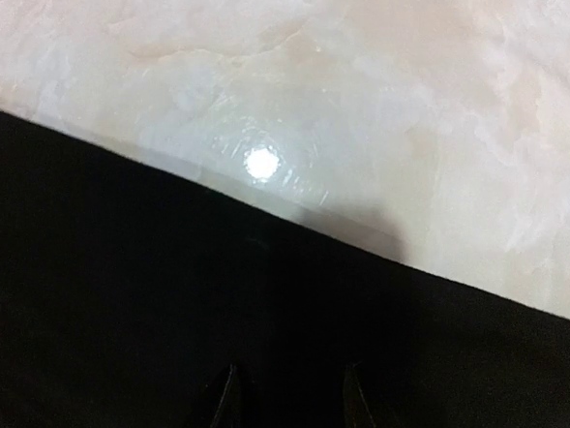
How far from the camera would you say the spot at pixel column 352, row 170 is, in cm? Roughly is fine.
I'd estimate 10cm.
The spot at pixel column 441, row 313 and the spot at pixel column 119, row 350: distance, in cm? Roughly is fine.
Just about 11cm.
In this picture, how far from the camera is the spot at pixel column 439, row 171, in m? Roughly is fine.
0.10m.
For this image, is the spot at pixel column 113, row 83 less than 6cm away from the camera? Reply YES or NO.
NO
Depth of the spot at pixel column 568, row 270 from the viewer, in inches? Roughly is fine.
It's 4in away.
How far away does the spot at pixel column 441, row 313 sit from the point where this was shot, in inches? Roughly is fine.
4in from the camera.
